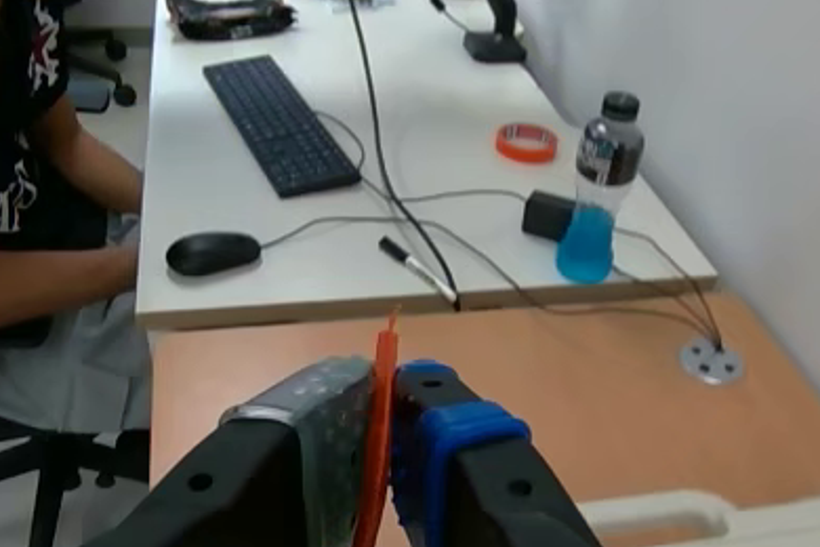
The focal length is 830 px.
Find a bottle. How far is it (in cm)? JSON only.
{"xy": [612, 139], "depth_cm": 86.8}
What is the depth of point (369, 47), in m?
1.439
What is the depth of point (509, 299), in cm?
96.2
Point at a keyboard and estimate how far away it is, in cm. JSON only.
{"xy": [291, 144], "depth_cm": 112.7}
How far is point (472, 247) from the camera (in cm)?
101.4
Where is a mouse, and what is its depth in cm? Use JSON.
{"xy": [196, 255], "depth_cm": 91.2}
